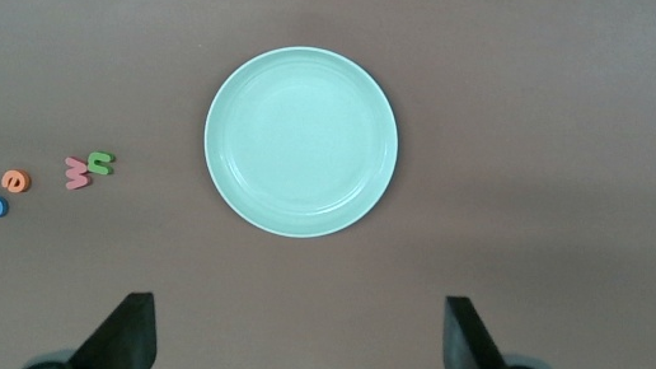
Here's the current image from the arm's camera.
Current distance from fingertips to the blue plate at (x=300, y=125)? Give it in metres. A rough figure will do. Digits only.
0.37
